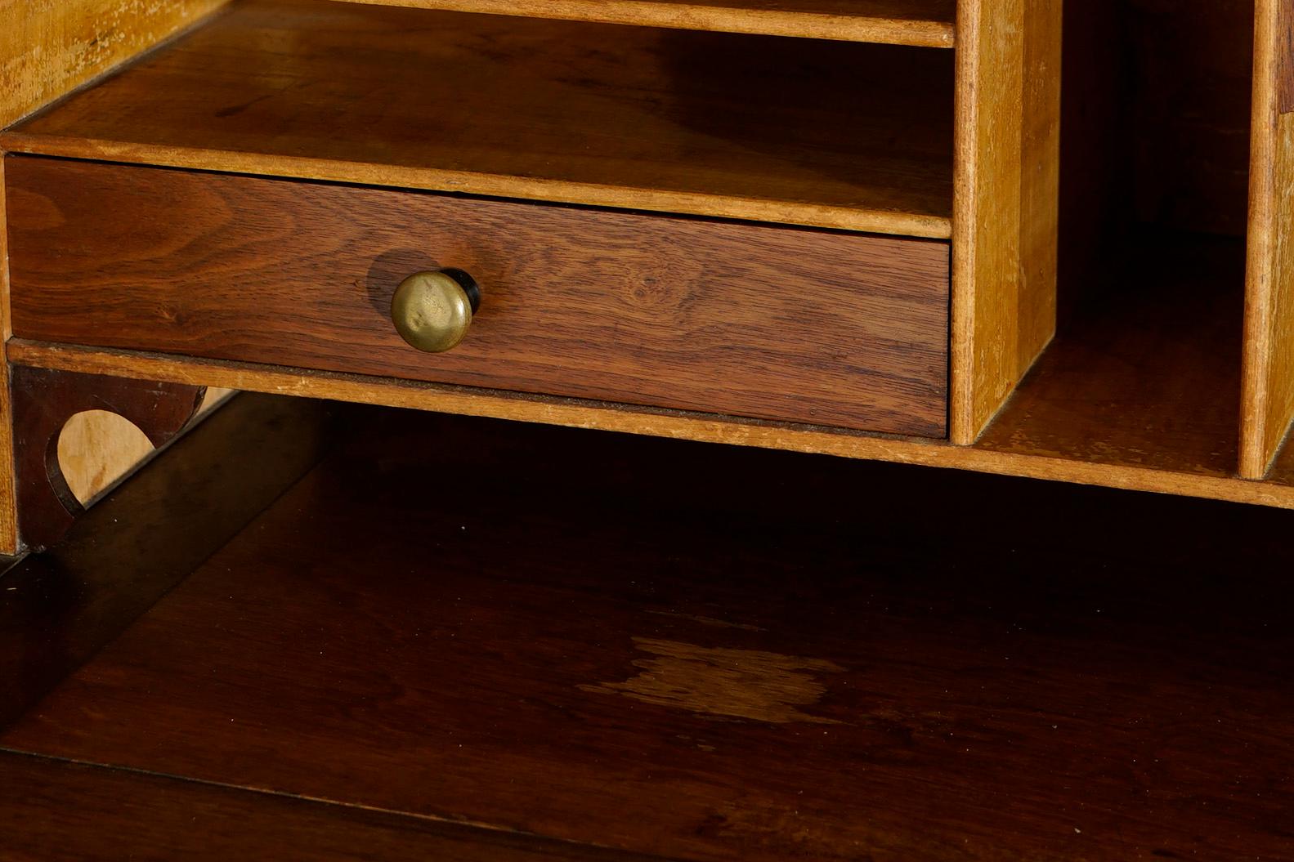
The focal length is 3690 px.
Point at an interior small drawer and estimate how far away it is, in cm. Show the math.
Position in the image: (522, 280)
Endpoints: (12, 241), (941, 339)
Apparent size = √((941 - 12)² + (339 - 241)²) = 934 px
True size ≈ 28.3 cm
Depth = focal length · true size / apparent size = 3690 · 28.3 / 934 = 111.8 cm
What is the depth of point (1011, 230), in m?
1.10
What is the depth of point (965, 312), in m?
1.07
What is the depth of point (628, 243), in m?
1.10
